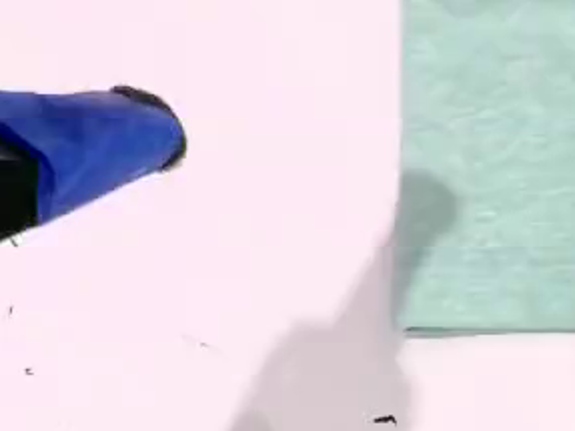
How far does the camera sit from the spot at pixel (443, 361)? Use mm. A rough figure will do. -> 157 millimetres
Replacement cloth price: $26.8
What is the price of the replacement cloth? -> The replacement cloth costs $26.8.
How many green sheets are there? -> There is one green sheet.
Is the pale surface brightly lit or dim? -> It is brightly lit and looks almost washed out.
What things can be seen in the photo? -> A blue gripper finger, a green cloth-like sheet, a pale surface, a shadow and small dark specks
Measure the straight-line distance from the point at (527, 133) to the spot at pixel (455, 255). Use mm. A rough figure will do. -> 26 millimetres
